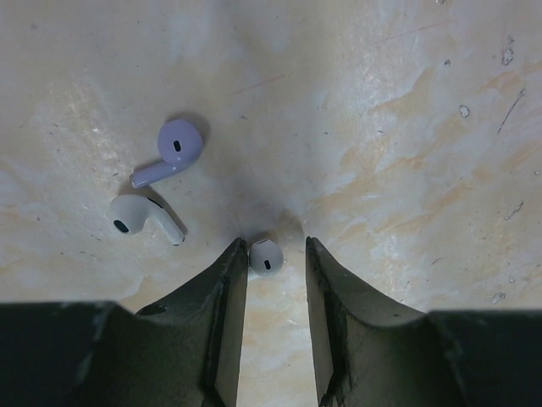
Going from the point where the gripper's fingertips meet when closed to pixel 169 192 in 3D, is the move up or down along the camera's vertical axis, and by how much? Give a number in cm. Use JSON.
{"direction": "up", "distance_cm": 2.4}

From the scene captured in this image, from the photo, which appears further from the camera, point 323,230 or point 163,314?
point 323,230

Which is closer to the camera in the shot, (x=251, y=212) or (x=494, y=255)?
(x=251, y=212)

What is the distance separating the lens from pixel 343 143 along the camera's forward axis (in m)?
0.14

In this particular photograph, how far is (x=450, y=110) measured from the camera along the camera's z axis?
135mm

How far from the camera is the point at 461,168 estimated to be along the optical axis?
0.15 metres

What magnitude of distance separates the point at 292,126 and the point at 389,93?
0.129 feet

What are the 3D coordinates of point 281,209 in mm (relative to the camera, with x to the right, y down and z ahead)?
(3, 2, 146)

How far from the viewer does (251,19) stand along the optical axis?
0.11 metres

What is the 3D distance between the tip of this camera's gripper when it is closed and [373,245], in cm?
5.0

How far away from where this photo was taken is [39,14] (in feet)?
0.33

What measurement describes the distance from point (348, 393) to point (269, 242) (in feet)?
0.28

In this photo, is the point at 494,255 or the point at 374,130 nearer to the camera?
the point at 374,130

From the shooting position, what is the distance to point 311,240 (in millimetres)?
143

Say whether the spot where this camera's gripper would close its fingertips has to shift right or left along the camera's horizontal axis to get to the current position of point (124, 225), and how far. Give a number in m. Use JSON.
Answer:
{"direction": "left", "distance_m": 0.056}

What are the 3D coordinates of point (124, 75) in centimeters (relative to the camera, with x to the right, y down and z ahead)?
(-5.1, -4.3, 11.1)

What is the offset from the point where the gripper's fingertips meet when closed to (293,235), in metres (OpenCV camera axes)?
(0.007, -0.005, 0.005)

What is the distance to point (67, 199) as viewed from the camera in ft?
0.42

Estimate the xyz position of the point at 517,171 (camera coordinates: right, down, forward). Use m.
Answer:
(0.115, -0.015, 0.155)

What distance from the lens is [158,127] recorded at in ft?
0.40

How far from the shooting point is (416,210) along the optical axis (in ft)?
0.52

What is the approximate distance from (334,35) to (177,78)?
0.06m

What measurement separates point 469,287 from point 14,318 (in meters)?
0.21

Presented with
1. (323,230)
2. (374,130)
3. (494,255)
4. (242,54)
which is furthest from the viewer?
(494,255)

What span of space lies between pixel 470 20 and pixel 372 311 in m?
0.11

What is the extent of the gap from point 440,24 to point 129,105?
11.5 cm

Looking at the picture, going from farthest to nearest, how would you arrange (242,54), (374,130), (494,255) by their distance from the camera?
(494,255) > (374,130) > (242,54)
